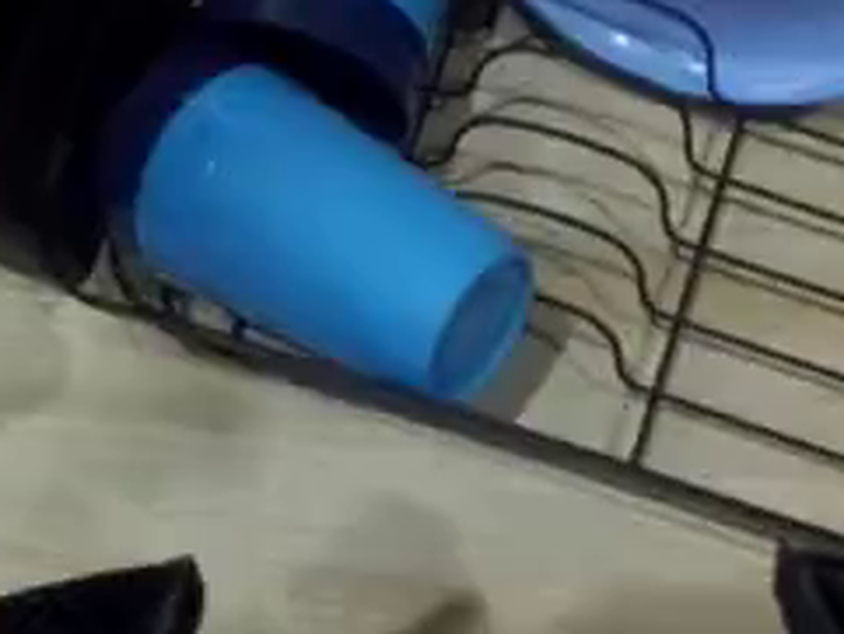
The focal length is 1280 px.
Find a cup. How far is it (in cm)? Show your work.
Pixel: (271, 204)
Opposite edges: (123, 109), (502, 361)
Size in pixels = sqrt((502 - 123)^2 + (361 - 109)^2) = 455 px
Real size: about 13.4 cm
Distance from the camera = focal length * real size / size in pixels = 1280 * 13.4 / 455 = 37.7 cm
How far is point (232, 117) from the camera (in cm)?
37.3
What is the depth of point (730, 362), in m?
0.46
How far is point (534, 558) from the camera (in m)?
0.45
